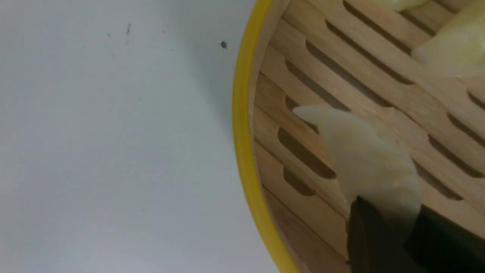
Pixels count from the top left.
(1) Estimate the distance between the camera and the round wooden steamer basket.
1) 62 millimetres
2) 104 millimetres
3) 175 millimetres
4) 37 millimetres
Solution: 3
